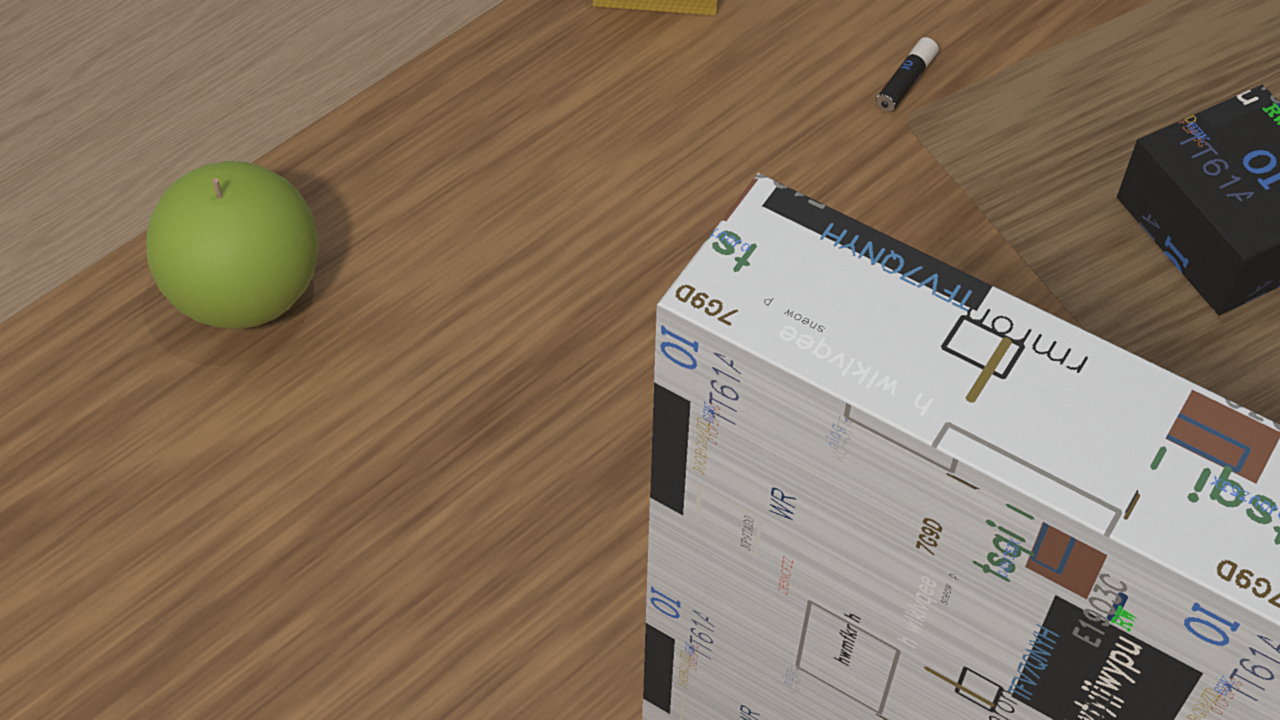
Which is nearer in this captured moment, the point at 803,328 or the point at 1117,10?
the point at 803,328

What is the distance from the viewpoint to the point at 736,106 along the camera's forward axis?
2.906 ft

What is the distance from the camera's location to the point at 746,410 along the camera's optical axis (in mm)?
491

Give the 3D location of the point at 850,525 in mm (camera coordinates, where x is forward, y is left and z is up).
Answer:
(505, -57, -45)

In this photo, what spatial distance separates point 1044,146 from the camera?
2.867 feet

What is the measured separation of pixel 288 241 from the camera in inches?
30.43

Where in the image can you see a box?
(1214, 197)

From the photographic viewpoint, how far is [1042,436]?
1.496 feet

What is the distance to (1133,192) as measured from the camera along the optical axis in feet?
2.762

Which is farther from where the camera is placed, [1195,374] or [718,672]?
[1195,374]

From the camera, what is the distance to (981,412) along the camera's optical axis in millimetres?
460

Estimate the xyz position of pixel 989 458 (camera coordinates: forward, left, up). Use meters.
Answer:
(0.452, -0.084, -0.024)

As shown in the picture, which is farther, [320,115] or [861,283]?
[320,115]

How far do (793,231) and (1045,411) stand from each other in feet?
0.265

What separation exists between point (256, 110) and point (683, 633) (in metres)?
1.219

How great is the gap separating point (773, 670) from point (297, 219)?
30.1 cm

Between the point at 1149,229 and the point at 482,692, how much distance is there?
365mm

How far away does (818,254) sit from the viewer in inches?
19.13
